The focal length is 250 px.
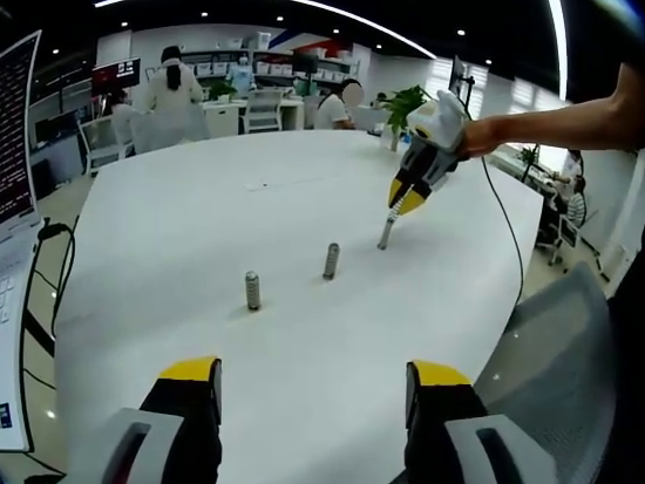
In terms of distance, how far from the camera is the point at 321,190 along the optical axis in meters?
0.607

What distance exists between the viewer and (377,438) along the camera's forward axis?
180 mm

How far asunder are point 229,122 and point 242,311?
290.3 centimetres

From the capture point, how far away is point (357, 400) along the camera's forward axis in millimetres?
214

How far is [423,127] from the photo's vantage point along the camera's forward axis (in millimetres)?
294

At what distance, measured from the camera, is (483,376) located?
262 mm

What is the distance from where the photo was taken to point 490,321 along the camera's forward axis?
0.315 metres

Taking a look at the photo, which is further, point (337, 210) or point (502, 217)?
point (502, 217)

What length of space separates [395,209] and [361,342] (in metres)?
0.224

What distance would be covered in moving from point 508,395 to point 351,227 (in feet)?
1.318

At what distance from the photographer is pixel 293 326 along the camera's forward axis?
0.931 feet

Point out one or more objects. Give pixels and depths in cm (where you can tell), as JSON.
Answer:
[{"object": "potted plant", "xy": [401, 109], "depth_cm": 81.2}, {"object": "mesh chair", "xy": [559, 346]}]

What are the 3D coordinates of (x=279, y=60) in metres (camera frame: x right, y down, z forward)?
(-0.979, -4.274, 4.613)

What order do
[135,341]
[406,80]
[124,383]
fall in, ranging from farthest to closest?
1. [406,80]
2. [135,341]
3. [124,383]

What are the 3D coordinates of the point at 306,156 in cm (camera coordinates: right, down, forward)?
(-5.5, -30.3, 84.1)

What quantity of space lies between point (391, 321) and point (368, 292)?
0.187 ft

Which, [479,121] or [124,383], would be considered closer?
[124,383]

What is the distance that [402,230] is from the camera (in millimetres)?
501
